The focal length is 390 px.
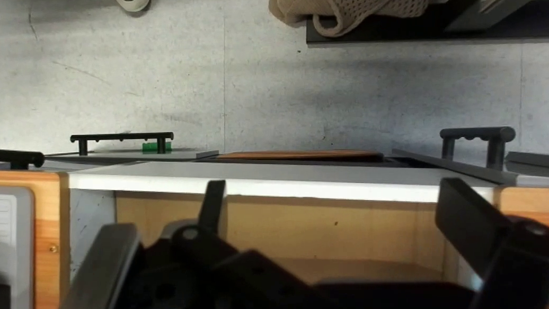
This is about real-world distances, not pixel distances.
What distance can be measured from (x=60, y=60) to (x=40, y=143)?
20.9 cm

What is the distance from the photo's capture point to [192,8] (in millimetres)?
898

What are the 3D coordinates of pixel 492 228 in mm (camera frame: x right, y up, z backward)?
(70, -24, -126)

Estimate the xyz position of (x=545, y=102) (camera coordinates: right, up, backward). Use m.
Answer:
(0.541, 0.105, -0.783)

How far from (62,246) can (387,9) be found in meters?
0.689

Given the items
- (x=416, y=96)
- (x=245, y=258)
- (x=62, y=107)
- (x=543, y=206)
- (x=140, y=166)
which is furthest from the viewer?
(x=62, y=107)

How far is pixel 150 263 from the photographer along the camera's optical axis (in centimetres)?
10.9

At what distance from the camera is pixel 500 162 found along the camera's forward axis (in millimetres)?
404

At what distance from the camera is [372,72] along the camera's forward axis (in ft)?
2.738

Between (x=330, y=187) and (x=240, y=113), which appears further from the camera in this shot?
(x=240, y=113)

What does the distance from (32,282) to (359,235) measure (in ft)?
0.930

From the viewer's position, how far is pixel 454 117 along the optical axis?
0.809 meters

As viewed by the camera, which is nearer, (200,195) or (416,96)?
(200,195)

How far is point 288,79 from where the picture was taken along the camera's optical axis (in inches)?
34.02

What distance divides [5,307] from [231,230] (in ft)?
0.634

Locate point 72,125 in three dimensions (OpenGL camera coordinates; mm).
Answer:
(-490, 71, -941)

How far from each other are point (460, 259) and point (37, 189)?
34.5 cm

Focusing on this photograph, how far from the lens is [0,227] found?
0.991 feet

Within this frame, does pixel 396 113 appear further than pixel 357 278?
Yes

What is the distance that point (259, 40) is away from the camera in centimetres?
87.4

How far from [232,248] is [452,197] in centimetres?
9.4

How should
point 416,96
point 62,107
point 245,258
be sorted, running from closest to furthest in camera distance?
point 245,258
point 416,96
point 62,107

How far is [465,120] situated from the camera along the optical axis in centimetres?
80.6
